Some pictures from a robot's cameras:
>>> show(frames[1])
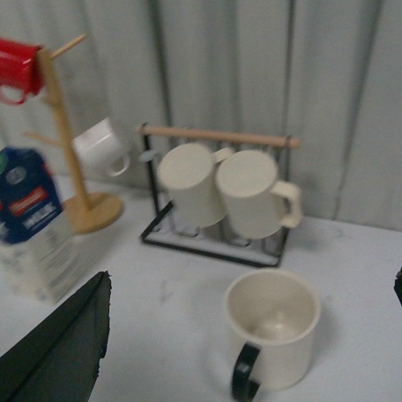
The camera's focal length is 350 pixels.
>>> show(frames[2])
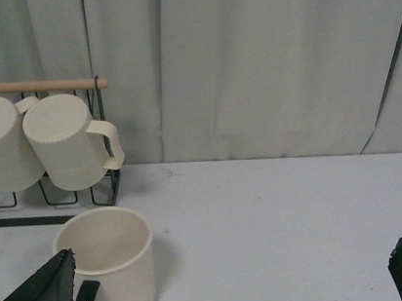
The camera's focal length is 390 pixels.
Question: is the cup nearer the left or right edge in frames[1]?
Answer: right

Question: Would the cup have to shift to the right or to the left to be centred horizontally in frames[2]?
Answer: right

